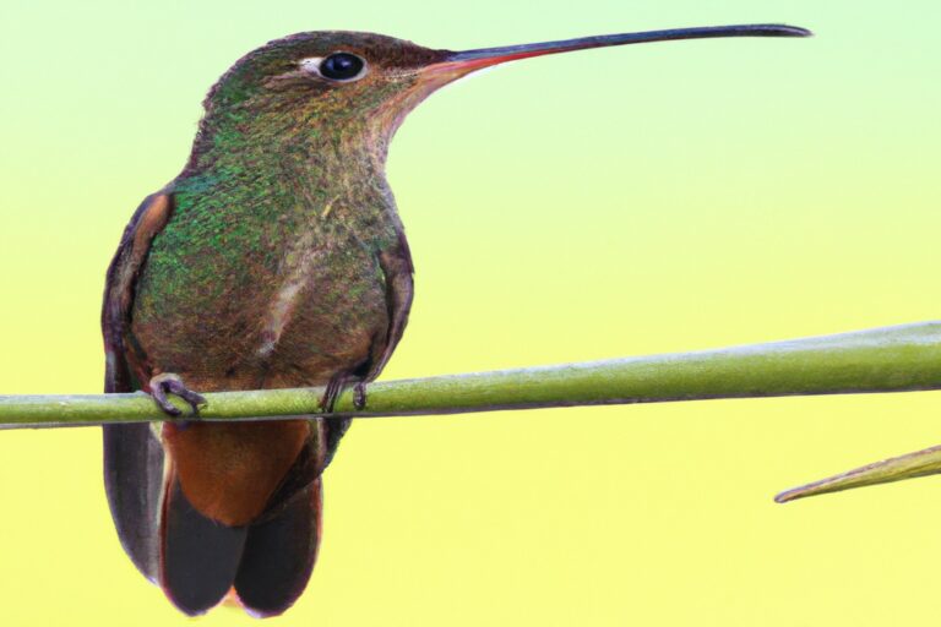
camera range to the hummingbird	16.2 cm
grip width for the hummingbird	2.8 cm
